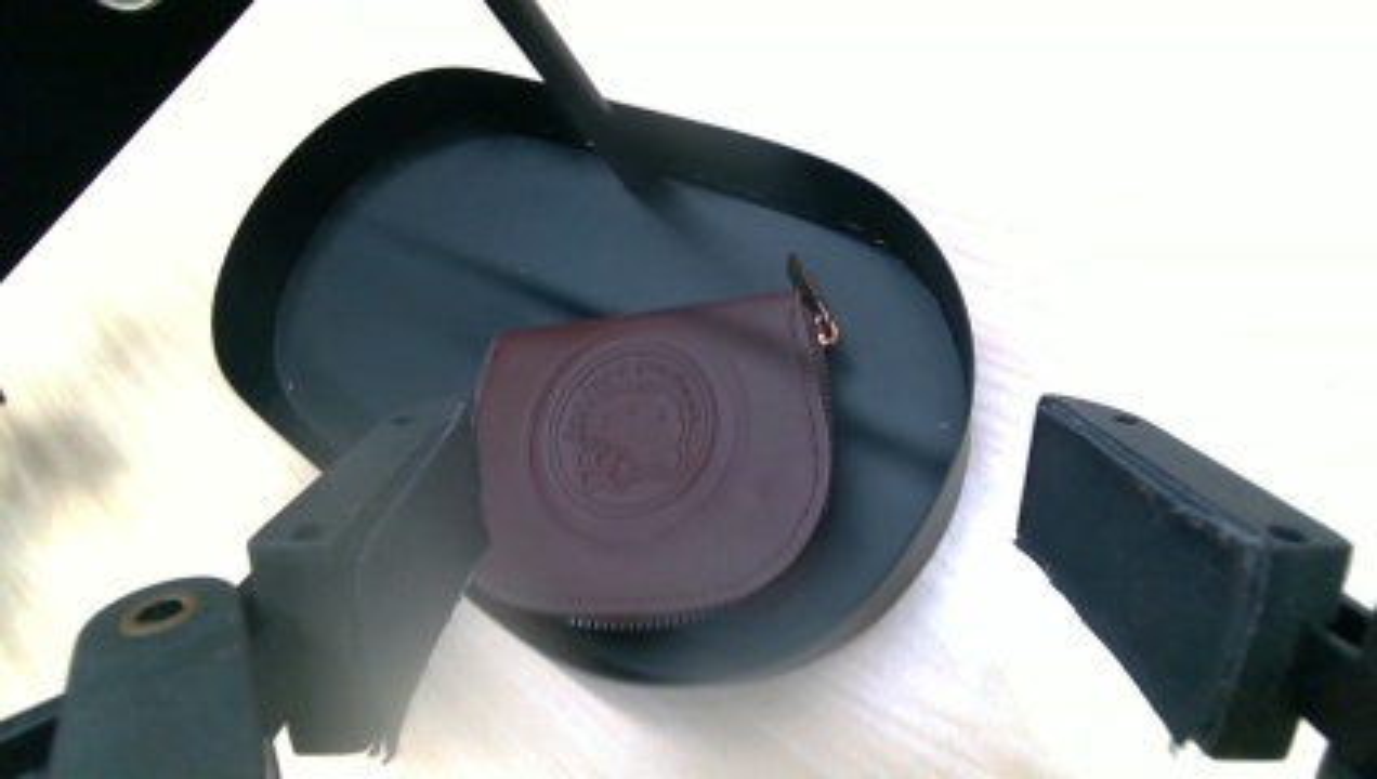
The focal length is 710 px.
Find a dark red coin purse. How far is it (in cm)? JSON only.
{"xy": [657, 465], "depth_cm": 18.0}
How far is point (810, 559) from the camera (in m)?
0.184
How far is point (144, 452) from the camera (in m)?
0.300
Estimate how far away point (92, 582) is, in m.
0.278
